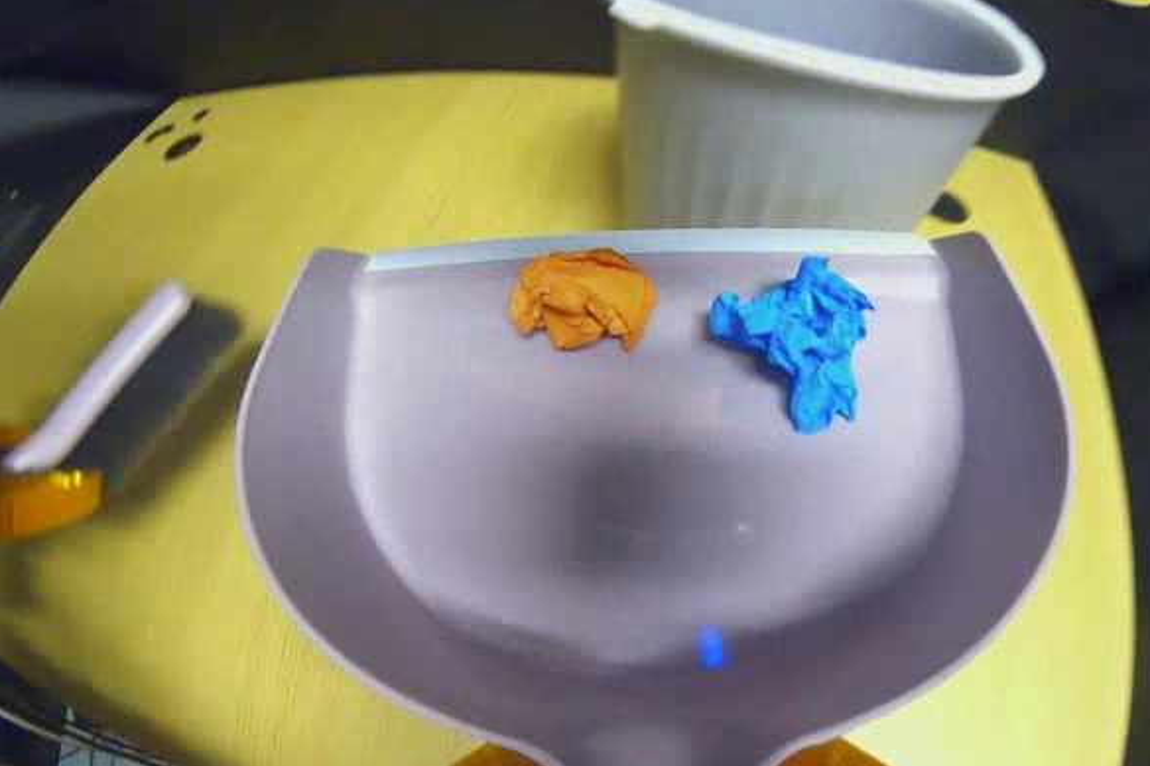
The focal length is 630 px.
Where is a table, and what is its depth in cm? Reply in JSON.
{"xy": [343, 184], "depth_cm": 47.4}
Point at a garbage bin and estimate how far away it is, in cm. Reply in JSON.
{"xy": [810, 95], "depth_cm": 19.8}
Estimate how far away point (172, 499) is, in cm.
33.8
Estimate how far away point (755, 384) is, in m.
0.18
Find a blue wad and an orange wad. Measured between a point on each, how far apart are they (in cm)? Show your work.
Blue wad: at (800, 335), depth ~ 17.4 cm
Orange wad: at (583, 300), depth ~ 18.0 cm
Difference across the image ~ 6.4 cm
Depth difference = 18.0 - 17.4 = 0.6 cm
Straight-line distance = sqrt(difference across the image**2 + depth difference**2) = sqrt(6.4**2 + 0.6**2) = 6.4 cm
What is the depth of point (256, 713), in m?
0.28
